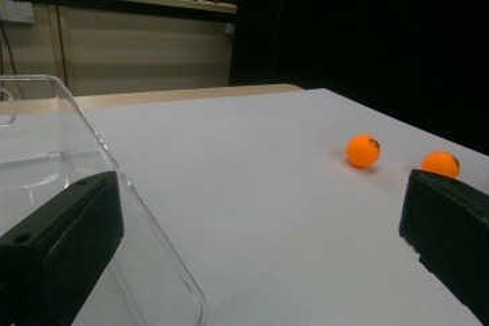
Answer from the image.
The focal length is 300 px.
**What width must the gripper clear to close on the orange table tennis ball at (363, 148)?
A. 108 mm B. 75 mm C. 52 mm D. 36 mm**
D.

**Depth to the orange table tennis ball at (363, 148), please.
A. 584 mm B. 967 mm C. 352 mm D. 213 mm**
C.

